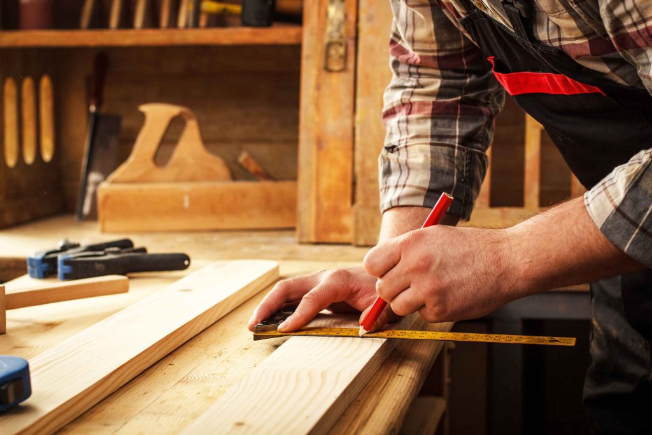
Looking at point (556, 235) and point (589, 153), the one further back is point (589, 153).
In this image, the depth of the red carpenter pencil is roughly 96 cm.
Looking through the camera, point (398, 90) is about 117 cm away.
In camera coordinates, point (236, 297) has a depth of 111 cm.
